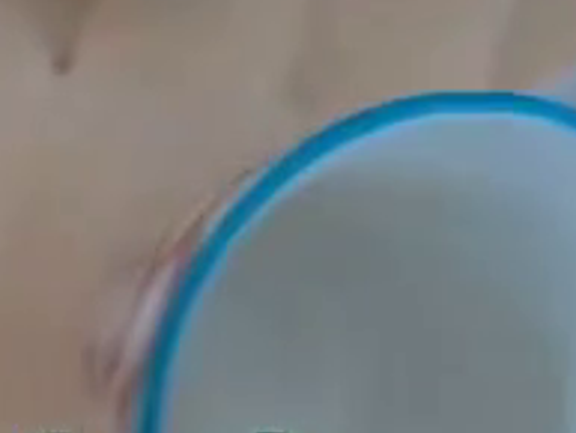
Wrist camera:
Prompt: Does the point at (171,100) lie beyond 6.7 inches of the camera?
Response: Yep

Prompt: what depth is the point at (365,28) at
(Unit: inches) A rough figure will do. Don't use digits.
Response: Nine inches

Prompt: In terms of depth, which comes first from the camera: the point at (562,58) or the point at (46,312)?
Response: The point at (46,312)

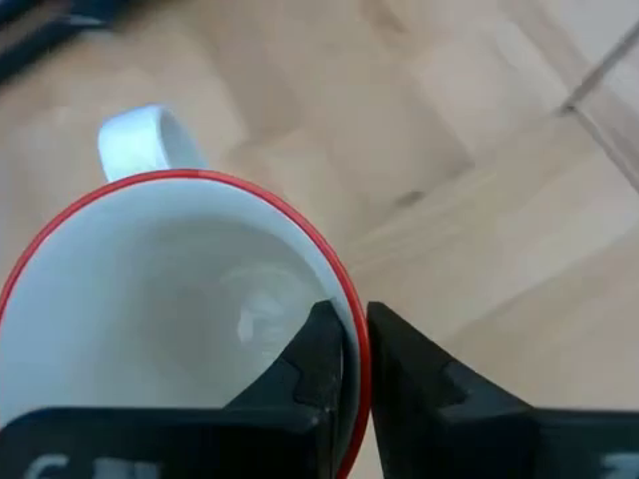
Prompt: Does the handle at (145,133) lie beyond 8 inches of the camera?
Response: Nope

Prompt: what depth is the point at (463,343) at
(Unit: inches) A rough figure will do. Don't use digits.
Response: Eleven inches

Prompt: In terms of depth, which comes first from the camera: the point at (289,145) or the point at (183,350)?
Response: The point at (183,350)

